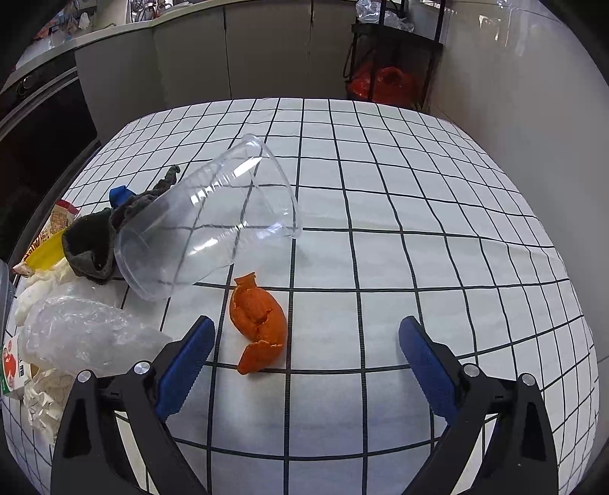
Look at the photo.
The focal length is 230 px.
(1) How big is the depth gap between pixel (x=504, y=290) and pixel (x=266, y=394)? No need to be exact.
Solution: 0.03 meters
